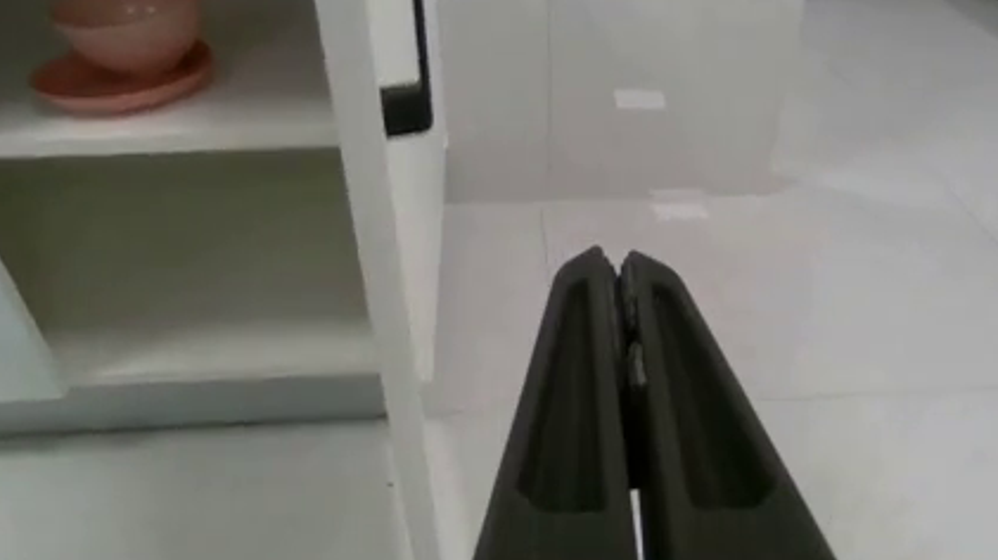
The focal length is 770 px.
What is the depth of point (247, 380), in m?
0.925
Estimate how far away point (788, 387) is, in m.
1.033
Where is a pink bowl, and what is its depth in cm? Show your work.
Position in the image: (136, 27)
Edge pixels: (50, 18), (200, 18)
Span in pixels = 200 - 50 = 150 px
Actual span ~ 14.5 cm
Distance from the camera = focal length * actual span / span in pixels = 770 * 14.5 / 150 = 74.4 cm
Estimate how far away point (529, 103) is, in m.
1.339
